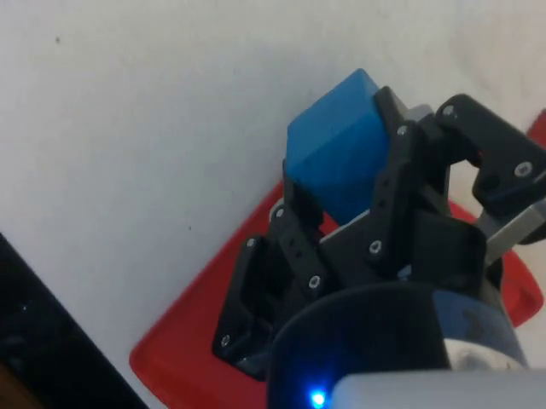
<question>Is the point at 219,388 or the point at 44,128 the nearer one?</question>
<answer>the point at 44,128</answer>
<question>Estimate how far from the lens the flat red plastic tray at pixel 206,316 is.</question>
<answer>521mm</answer>
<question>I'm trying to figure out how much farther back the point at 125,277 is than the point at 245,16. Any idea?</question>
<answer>151mm</answer>
